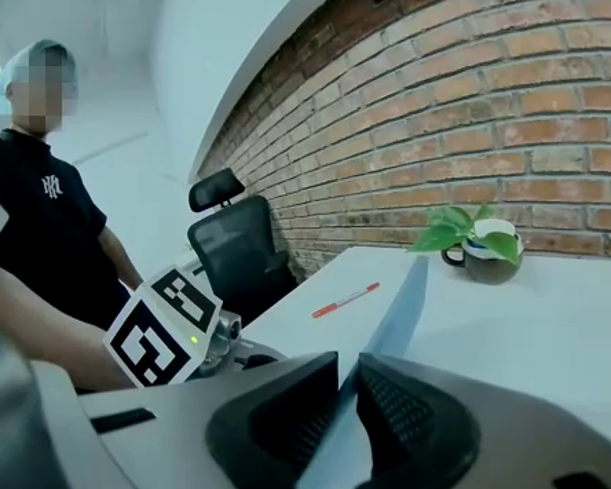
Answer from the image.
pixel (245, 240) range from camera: 118 cm
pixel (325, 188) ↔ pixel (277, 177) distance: 33 cm
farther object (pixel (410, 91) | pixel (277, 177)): pixel (277, 177)
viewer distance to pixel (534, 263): 22 cm
